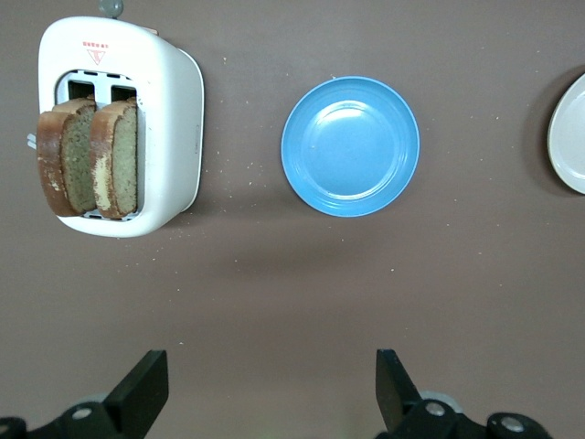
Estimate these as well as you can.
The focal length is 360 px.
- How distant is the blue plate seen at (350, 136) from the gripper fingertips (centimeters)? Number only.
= 41.1
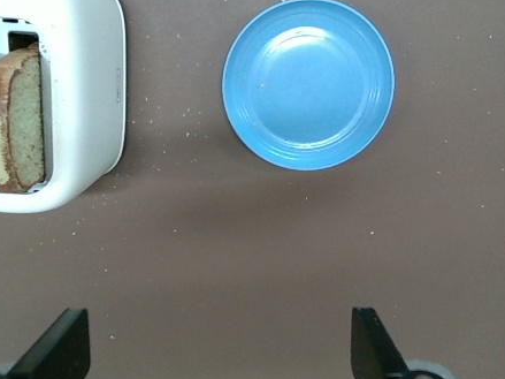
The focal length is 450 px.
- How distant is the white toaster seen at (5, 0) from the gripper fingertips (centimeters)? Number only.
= 32.4
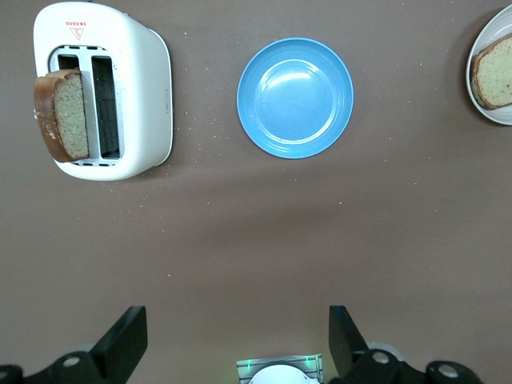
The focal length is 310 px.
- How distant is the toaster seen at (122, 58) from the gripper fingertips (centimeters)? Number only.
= 35.5
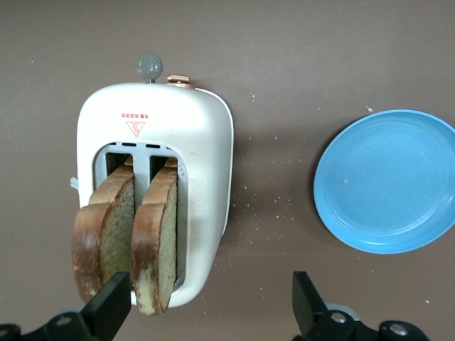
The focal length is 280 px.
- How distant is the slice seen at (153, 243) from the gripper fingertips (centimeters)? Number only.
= 4.9
